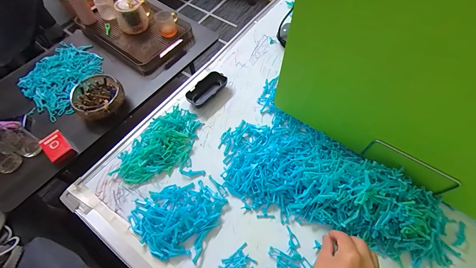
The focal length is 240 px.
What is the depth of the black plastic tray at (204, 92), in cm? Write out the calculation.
Opposite edges: (190, 103), (222, 74)
Real span ≈ 10.8 cm
Span in pixels = √((222 − 190)² + (103 − 74)²) = 43 px
Depth = focal length × real span ÷ span in pixels = 240 × 10.8 ÷ 43 = 60.3 cm
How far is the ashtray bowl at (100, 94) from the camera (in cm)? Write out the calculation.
Opposite edges: (69, 96), (125, 96)
Real span ≈ 16.3 cm
Span in pixels = 125 − 69 = 56 px
Depth = focal length × real span ÷ span in pixels = 240 × 16.3 ÷ 56 = 69.9 cm
